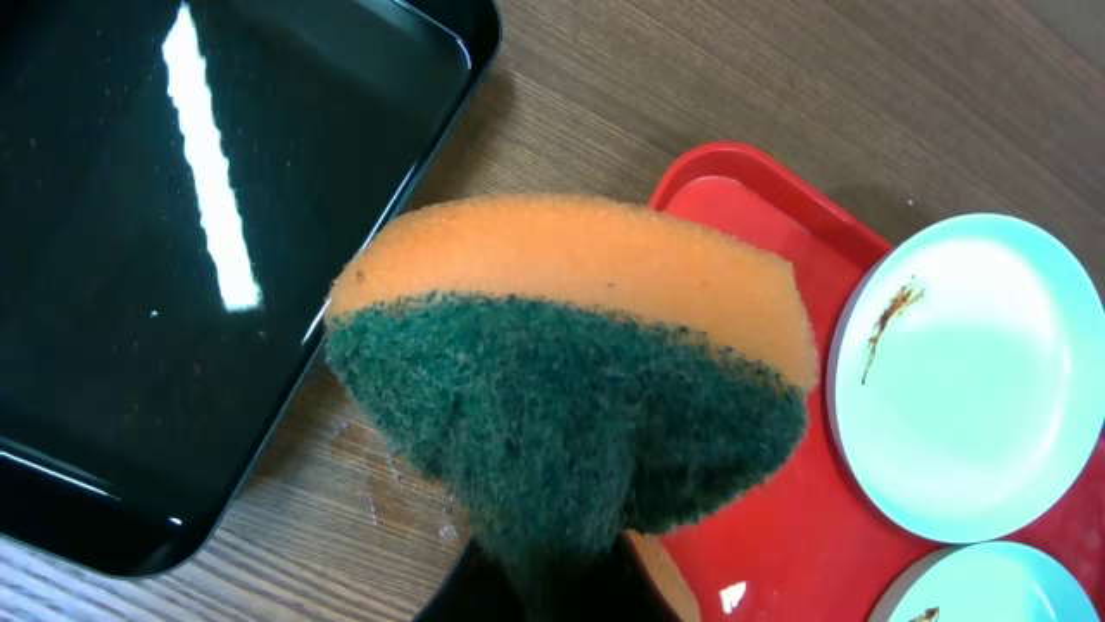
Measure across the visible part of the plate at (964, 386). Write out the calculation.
Physical span ≈ 18.3 cm
Edges: (966, 216), (966, 541)
Span in the image = 541 − 216 = 325 px
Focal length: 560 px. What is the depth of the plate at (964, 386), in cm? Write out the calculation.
Distance = focal length × physical span ÷ span in the image = 560 × 18.3 ÷ 325 = 31.5 cm
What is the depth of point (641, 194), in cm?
29.9
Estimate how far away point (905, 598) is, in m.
0.317
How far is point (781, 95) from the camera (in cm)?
32.6
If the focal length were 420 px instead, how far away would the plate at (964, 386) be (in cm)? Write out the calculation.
Distance = focal length × physical span ÷ span in the image = 420 × 18.3 ÷ 325 = 23.6 cm
